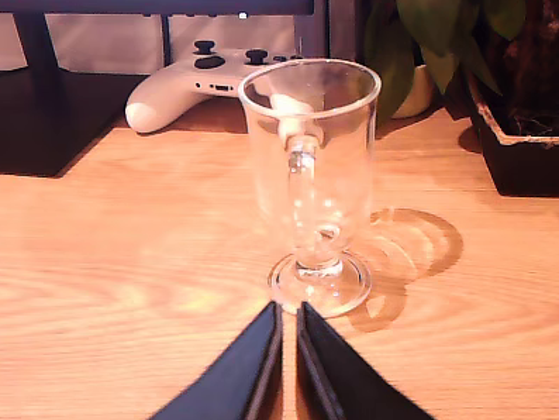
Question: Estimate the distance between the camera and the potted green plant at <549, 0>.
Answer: around 40.5 cm

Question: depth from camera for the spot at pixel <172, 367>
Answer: around 30.1 cm

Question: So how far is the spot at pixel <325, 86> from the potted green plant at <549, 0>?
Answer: around 19.8 cm

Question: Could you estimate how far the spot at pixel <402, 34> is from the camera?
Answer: around 46.6 cm

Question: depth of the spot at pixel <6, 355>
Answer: around 31.5 cm

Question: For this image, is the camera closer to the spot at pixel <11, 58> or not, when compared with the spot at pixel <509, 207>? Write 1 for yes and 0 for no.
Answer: 0

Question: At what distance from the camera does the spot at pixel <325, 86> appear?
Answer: around 29.9 cm

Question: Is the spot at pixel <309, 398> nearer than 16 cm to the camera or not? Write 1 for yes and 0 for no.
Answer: 1

